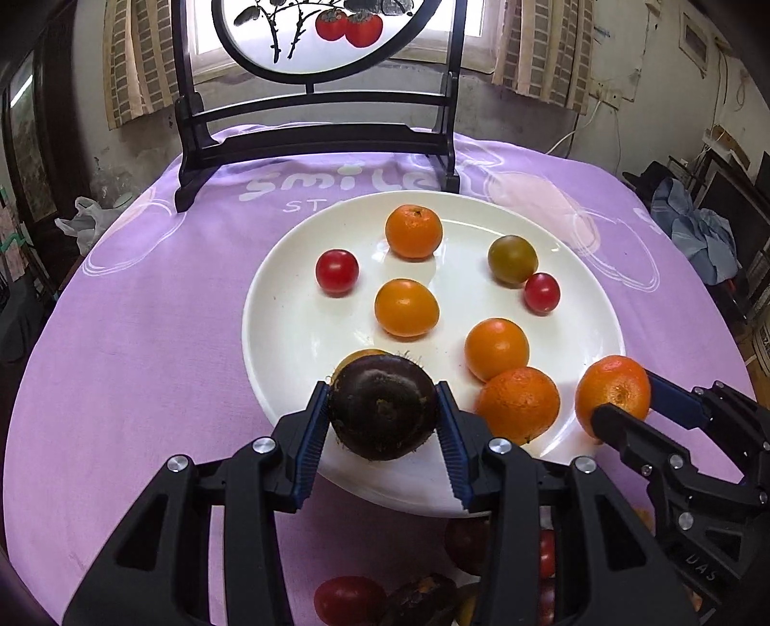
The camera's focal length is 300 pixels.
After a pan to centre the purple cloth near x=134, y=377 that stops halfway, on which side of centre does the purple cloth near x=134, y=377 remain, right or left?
Left

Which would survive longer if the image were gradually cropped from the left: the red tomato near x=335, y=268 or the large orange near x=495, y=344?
The large orange

